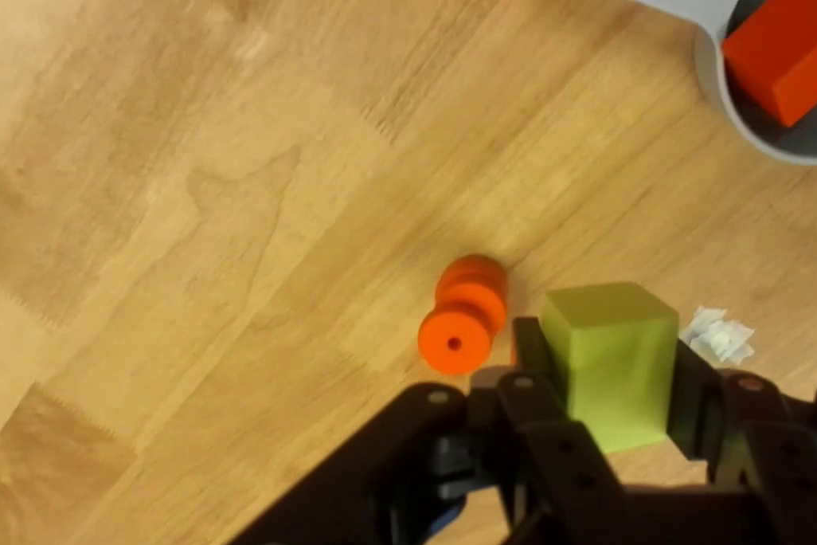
Need the little yellow cube at pixel (624, 375)'s length. Reply in plain English.
Physically, the little yellow cube at pixel (624, 375) is about 4.3 cm in length.

How far back from the lens is the little yellow cube at pixel (624, 375)? Reply in plain English.
From the lens, the little yellow cube at pixel (624, 375) is about 14.2 cm away.

How wide is the little yellow cube at pixel (624, 375), for grasping purposes? Reply in plain English.
The estimated width of the little yellow cube at pixel (624, 375) is 2.8 cm.

Can you tell how far the tilted orange-red block at pixel (797, 51) is from the camera? Reply in plain English.
Looking through the camera, the tilted orange-red block at pixel (797, 51) is about 19.6 cm away.

